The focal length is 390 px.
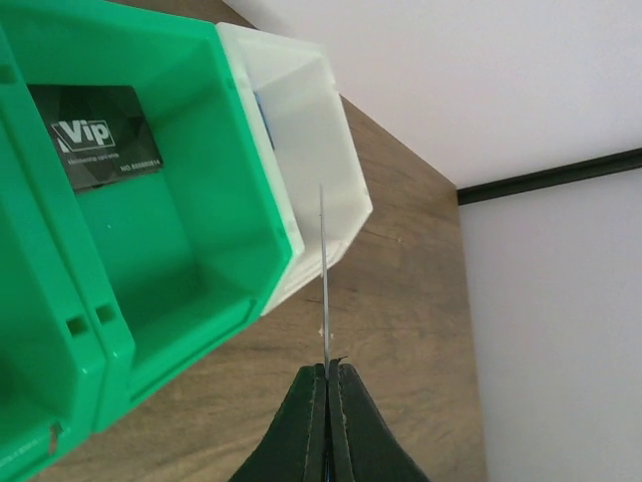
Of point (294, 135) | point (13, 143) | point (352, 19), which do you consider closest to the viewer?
point (13, 143)

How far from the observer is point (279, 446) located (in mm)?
58

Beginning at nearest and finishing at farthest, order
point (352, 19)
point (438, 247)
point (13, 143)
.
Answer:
point (13, 143)
point (352, 19)
point (438, 247)

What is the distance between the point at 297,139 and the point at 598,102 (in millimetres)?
450

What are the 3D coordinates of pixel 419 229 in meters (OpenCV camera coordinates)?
(0.152, -0.024, 0.633)

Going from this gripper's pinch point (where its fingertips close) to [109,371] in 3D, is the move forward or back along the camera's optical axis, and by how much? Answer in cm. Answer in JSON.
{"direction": "forward", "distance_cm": 5.7}

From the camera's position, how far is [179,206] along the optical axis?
10.50 inches

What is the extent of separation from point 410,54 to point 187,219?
30.8 centimetres

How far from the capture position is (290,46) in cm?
28.3

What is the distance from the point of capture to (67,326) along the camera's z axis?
138 mm

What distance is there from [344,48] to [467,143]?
12.49 inches

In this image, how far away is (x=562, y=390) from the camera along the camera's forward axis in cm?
70.9

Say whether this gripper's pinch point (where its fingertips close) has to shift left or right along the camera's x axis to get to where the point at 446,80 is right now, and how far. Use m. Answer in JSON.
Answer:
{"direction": "right", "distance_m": 0.146}

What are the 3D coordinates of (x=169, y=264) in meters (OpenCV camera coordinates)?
(-0.103, 0.013, 0.258)

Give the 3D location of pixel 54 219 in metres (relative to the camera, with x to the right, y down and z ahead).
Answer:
(-0.095, -0.009, 0.137)

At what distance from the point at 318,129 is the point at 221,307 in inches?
6.82

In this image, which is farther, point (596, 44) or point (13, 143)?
point (596, 44)

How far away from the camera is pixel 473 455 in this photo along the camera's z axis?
676mm

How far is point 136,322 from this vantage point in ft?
0.768

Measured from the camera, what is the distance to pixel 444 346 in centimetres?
64.2

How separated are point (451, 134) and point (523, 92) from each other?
125 mm

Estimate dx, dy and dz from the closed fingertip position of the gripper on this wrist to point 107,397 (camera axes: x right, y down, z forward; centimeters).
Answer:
(-9.2, 3.0, 6.9)

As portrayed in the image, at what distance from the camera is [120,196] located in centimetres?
23.7

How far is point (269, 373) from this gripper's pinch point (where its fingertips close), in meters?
0.240

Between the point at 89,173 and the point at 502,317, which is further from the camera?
the point at 502,317

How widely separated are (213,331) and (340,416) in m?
0.178

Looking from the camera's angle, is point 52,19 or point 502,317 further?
point 502,317
